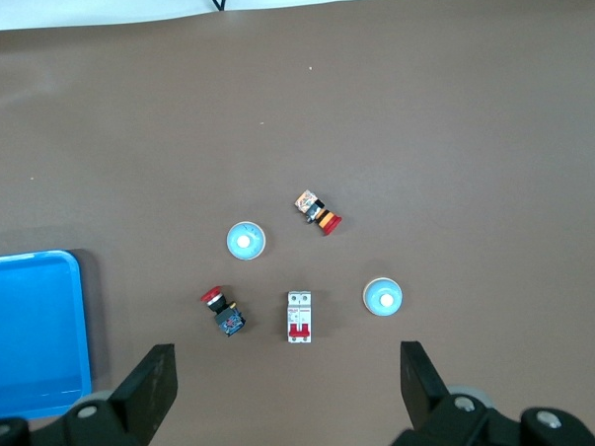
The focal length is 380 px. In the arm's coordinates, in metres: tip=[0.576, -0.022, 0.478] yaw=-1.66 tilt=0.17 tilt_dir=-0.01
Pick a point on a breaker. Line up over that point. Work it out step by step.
Breaker: pixel (301, 316)
Spot straight below the gripper: (308, 261)
Gap right in the image ≈ -0.011 m
Gap up in the image ≈ -0.078 m
Image right, in the arm's axes = (cos(yaw), sin(yaw)) = (cos(-1.66), sin(-1.66)) = (-0.089, -0.996)
Image up, in the arm's axes = (-sin(yaw), cos(yaw)) = (0.996, -0.089)
Move = gap right × image right + gap up × image up = -0.011 × (-0.089, -0.996) + (-0.078) × (0.996, -0.089) = (-0.077, 0.018) m
Goal = tip + move = (0.576, -0.022) + (-0.077, 0.018) = (0.499, -0.004) m
Length of the move = √((-0.077)² + 0.018²) = 0.079 m
Lined up to begin with (within 0.02 m)? 0.079 ≥ 0.02, so no
